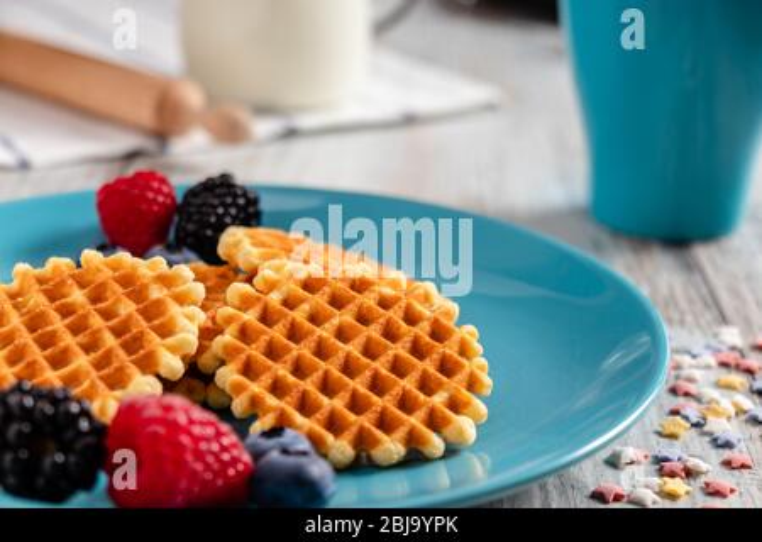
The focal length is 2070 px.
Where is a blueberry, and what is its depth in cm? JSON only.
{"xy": [292, 480], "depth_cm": 34.1}
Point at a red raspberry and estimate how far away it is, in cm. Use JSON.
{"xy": [175, 456], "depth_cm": 33.6}
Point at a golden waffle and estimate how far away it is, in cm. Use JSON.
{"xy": [353, 363], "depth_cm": 38.9}
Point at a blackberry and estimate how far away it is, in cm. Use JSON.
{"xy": [214, 214], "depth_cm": 43.7}
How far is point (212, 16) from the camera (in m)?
0.589
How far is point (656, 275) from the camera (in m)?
0.499
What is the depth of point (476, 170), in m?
0.580
